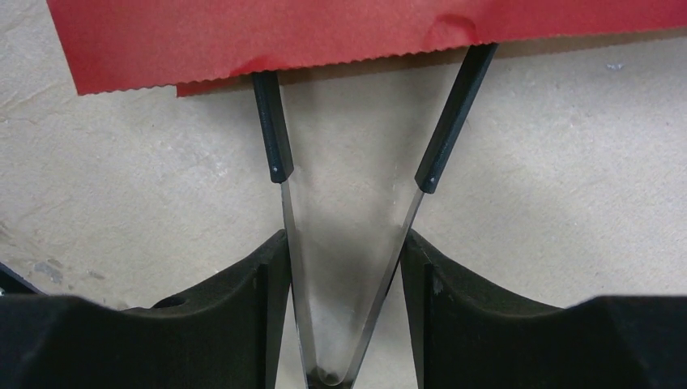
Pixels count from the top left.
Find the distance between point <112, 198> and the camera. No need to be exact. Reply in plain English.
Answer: Along the camera's viewing axis, point <112, 198> is 0.15 meters out.
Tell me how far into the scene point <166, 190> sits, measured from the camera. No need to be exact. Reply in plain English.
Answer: The camera is separated from point <166, 190> by 0.15 meters.
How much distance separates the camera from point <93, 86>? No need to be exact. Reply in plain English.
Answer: Relative to the camera, point <93, 86> sits at a depth of 0.08 meters.
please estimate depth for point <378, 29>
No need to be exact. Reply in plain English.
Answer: The camera sees point <378, 29> at a depth of 0.08 meters.
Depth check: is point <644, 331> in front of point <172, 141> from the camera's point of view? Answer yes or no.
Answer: yes
